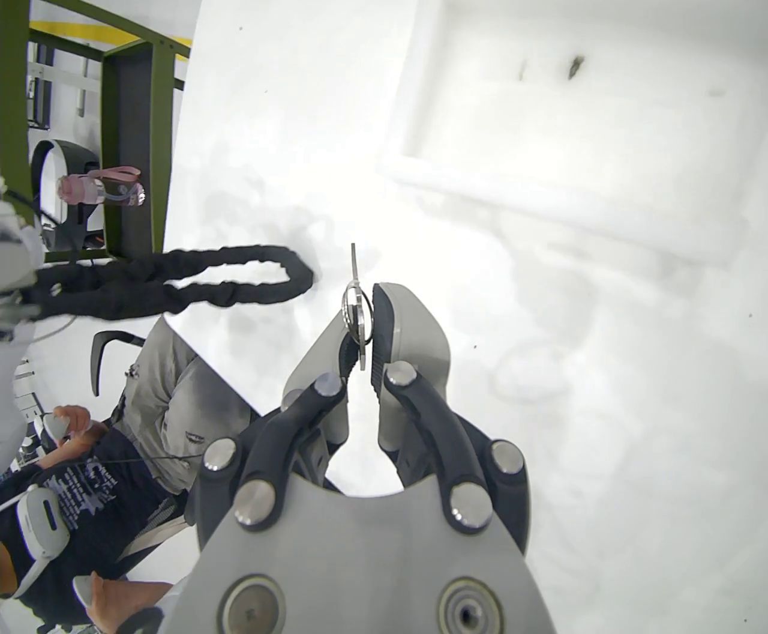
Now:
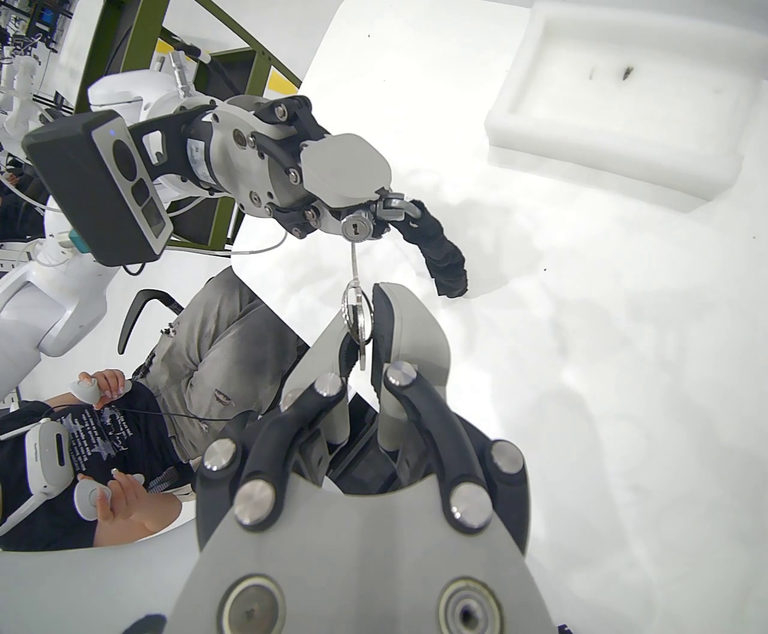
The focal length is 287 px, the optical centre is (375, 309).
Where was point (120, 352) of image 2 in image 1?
[95, 394]
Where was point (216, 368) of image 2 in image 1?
[182, 410]
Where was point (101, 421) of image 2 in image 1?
[85, 475]
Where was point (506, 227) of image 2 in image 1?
[427, 291]
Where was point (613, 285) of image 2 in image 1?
[556, 369]
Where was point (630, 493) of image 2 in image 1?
[576, 578]
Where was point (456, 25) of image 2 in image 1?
[340, 1]
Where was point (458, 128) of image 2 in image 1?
[358, 157]
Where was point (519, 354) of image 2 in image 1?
hidden
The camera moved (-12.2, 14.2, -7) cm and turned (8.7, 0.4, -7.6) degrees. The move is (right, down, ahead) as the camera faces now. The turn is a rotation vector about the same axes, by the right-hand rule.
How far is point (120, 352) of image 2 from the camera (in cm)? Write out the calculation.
In image 1: (95, 394)
Lens distortion: too large to triangulate
Depth by eye ≈ 89.1 cm
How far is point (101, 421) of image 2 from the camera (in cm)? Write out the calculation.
In image 1: (85, 475)
Lens distortion: too large to triangulate
Depth by eye ≈ 66.4 cm
